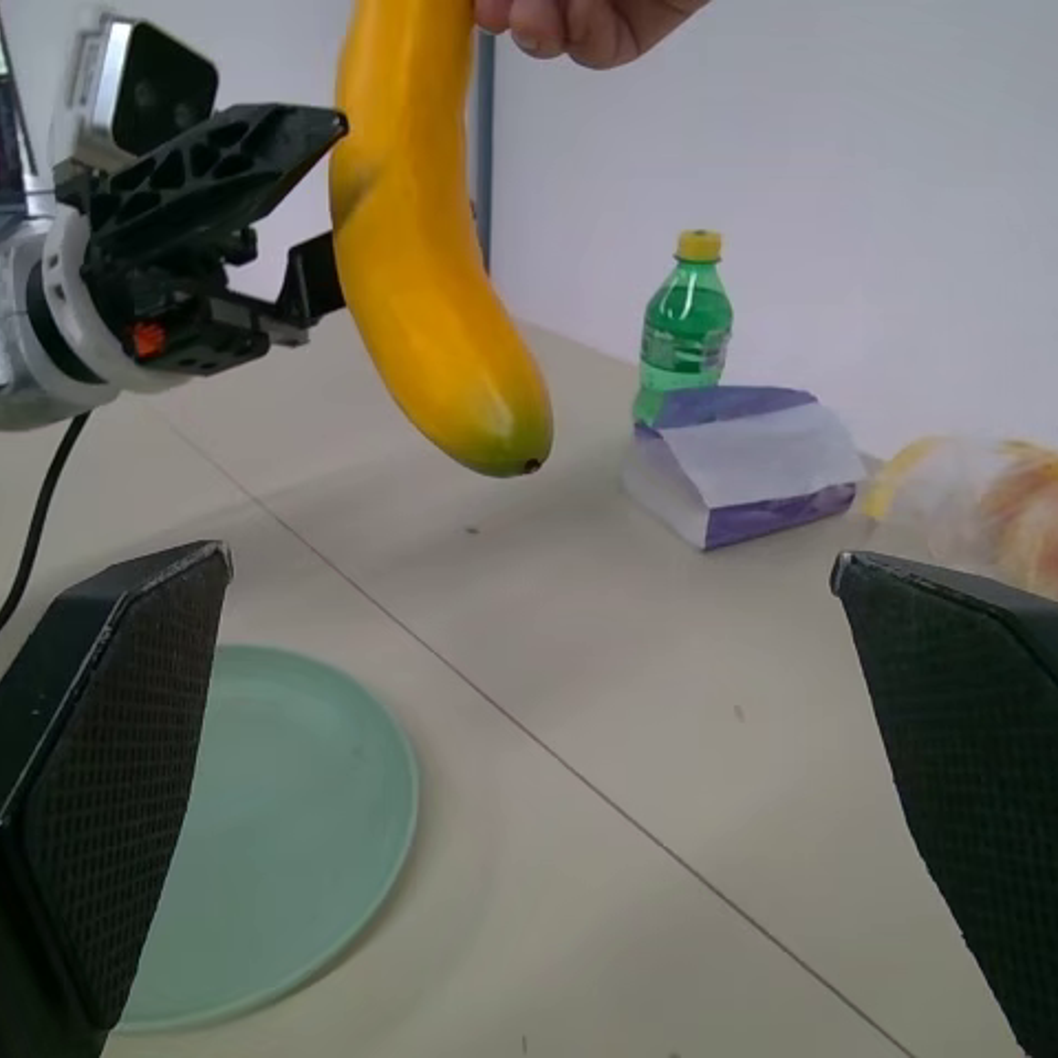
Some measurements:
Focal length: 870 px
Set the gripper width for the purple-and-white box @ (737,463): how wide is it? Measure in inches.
Something like 4.1 inches.
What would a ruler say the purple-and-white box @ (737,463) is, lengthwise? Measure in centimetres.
Somewhere around 15.4 centimetres.
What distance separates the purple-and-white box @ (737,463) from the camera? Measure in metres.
Close to 0.556 metres.
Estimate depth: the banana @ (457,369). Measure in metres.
It's about 0.241 metres away.
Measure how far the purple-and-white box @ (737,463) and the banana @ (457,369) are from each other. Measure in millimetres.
Around 373 millimetres.
